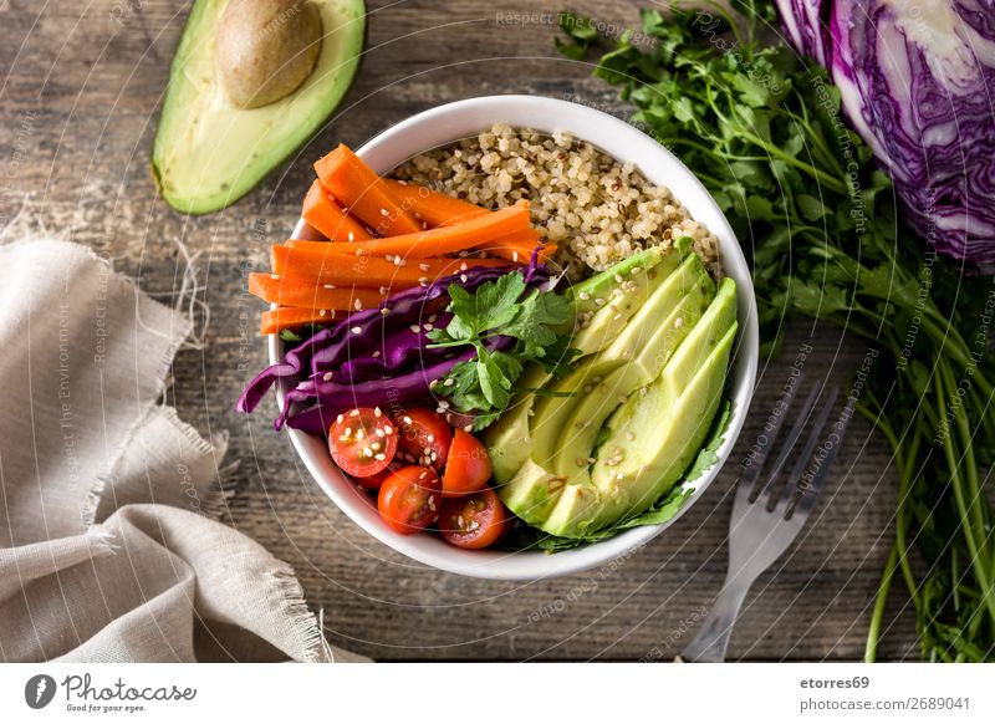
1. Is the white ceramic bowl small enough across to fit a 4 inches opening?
No
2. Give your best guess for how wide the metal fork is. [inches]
1.0
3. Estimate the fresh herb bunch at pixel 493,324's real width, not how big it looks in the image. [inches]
1.7
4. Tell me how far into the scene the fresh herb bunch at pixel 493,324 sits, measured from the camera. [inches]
16.3
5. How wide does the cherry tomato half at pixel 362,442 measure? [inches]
0.9
